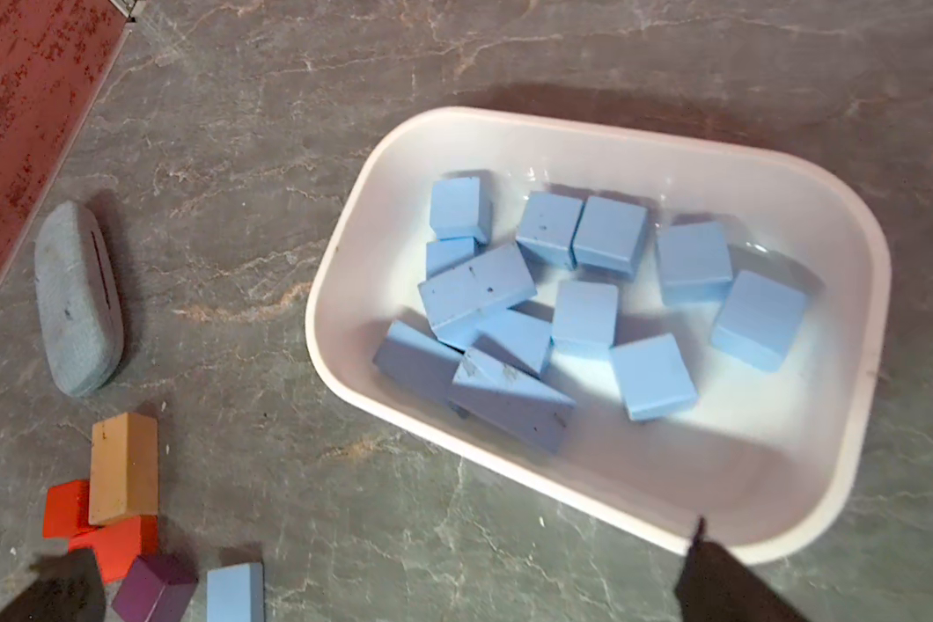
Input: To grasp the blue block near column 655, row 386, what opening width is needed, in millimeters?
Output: About 30mm.
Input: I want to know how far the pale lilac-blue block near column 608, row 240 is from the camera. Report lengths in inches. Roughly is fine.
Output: Around 12in.
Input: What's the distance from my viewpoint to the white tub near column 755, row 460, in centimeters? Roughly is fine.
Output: About 27cm from the camera.
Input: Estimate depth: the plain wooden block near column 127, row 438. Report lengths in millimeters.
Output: The plain wooden block near column 127, row 438 sits about 381mm away.
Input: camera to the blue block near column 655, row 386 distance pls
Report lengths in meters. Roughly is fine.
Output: It's 0.27m away.
